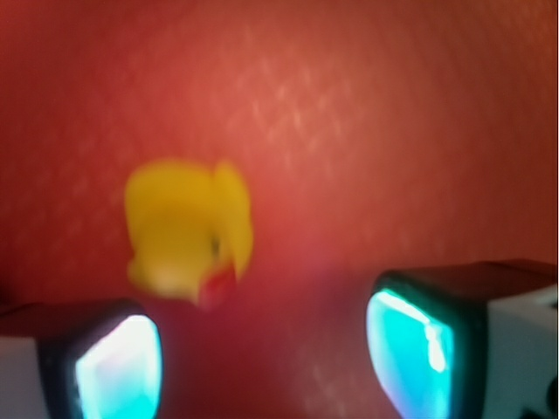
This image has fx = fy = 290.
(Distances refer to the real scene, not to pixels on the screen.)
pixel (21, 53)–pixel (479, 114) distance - 153 millimeters
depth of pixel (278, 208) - 91 millimeters
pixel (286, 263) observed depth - 92 millimeters
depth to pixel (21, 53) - 83 millimeters
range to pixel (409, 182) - 92 millimeters
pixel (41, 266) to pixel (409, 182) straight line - 122 millimeters
